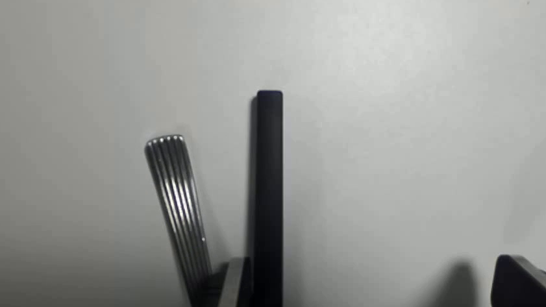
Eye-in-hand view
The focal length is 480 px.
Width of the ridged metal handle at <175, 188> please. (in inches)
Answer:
Somewhere near 0.5 in.
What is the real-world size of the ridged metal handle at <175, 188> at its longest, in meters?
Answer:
around 0.055 m
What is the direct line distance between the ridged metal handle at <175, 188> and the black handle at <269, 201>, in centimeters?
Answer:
Looks like 3.4 cm.
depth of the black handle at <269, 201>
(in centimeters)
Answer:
Around 16.6 cm.
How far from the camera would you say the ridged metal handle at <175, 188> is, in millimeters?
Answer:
It's 168 mm away.
